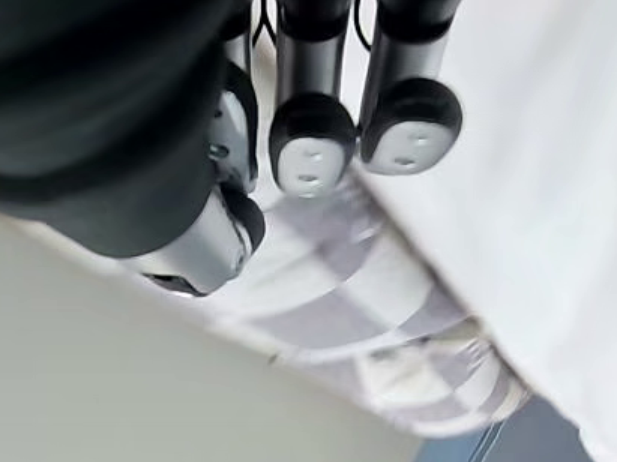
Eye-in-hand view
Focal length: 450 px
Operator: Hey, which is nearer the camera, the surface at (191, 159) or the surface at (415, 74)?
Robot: That's the surface at (191, 159).
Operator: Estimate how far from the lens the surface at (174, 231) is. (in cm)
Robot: I'd say 7.7 centimeters.
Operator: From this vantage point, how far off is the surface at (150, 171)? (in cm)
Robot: I'd estimate 6.3 centimeters.
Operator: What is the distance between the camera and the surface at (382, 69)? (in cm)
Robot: Its depth is about 11.0 centimeters.
